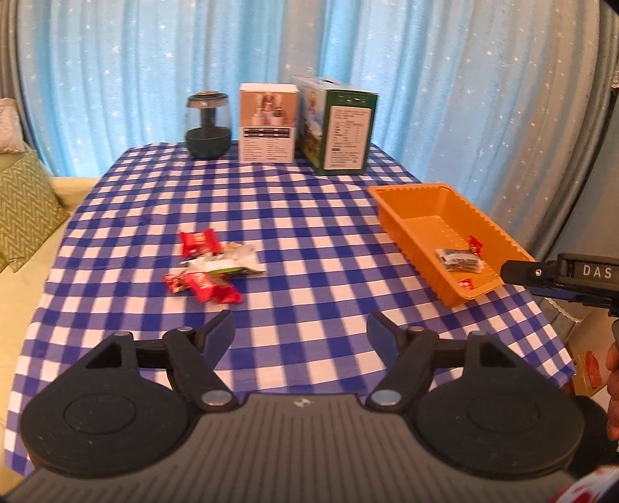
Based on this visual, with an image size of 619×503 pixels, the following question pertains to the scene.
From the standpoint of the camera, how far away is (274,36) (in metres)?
0.75

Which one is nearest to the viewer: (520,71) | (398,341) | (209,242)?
(398,341)

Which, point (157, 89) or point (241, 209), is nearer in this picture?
point (241, 209)

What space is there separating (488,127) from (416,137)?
29.2cm

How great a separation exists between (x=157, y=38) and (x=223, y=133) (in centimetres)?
50.3

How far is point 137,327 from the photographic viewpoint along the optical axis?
0.985 ft

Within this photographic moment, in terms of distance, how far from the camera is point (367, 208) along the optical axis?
0.55 metres

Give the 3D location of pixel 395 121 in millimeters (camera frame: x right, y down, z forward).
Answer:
(324, -426, 896)

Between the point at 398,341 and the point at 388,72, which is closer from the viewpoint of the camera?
the point at 398,341

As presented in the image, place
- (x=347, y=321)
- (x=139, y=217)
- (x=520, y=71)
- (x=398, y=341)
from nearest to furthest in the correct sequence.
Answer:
(x=398, y=341) < (x=347, y=321) < (x=139, y=217) < (x=520, y=71)

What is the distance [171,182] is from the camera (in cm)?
56.5

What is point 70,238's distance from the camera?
1.287 feet

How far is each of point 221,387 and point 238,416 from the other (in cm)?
1.2

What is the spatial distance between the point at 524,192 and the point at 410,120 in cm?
63.4

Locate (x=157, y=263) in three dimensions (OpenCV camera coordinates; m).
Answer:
(-0.211, 0.027, 0.386)

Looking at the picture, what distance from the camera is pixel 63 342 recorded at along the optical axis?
255mm

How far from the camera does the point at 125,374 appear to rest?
0.201 ft

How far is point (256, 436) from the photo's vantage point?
1.89 inches

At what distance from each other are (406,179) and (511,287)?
1.231 feet

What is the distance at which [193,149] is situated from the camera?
0.65 m

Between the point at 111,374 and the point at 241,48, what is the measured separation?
0.97 meters

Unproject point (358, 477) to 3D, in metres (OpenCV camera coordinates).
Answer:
(0.010, 0.041, 0.038)

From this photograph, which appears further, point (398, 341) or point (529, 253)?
point (529, 253)
